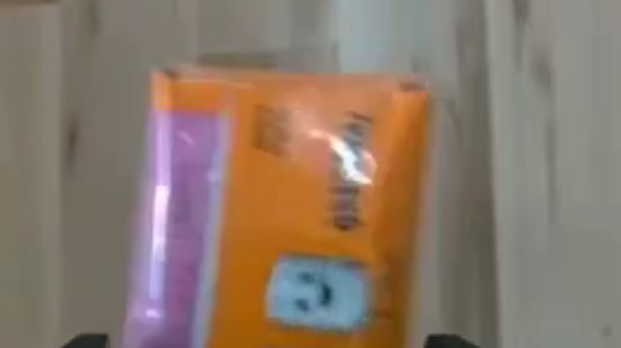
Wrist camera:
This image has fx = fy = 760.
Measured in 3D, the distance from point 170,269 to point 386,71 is fifteen centimetres.
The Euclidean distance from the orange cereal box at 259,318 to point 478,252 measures fourteen centimetres.
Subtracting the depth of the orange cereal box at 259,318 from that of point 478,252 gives thirteen centimetres.
